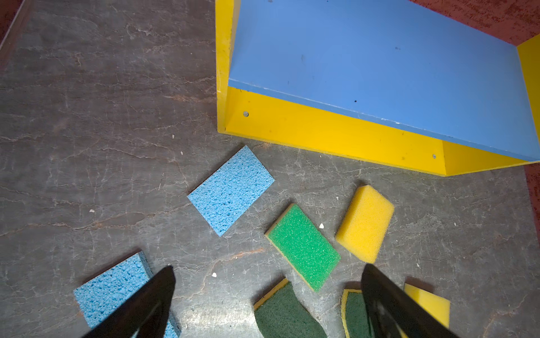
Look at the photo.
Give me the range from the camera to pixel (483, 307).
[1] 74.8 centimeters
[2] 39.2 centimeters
[2] 39.2 centimeters
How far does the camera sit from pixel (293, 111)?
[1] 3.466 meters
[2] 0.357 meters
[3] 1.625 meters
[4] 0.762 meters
[2] 0.357 meters
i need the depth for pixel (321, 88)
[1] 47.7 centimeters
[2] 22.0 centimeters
[2] 22.0 centimeters
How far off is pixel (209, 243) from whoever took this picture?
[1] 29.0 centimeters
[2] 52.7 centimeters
[1] 29.0 centimeters
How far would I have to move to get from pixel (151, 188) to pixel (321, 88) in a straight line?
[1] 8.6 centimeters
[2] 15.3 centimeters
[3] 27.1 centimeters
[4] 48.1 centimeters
[3] 27.1 centimeters
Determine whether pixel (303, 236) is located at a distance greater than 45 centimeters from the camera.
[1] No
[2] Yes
[1] No
